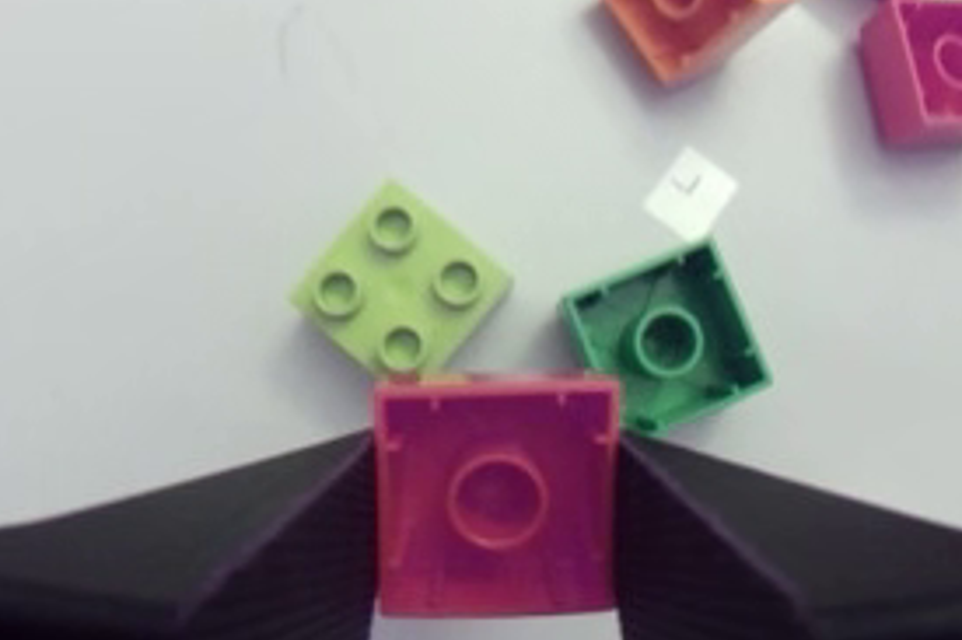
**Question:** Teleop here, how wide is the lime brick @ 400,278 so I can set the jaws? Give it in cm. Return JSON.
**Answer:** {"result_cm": 3.2}

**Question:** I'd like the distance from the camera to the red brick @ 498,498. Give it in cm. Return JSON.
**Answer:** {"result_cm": 10.0}

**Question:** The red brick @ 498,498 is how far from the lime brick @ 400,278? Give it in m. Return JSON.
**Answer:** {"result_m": 0.059}

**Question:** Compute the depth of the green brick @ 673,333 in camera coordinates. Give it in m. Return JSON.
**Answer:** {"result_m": 0.153}

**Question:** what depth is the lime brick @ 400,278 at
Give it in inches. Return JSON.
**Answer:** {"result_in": 5.9}

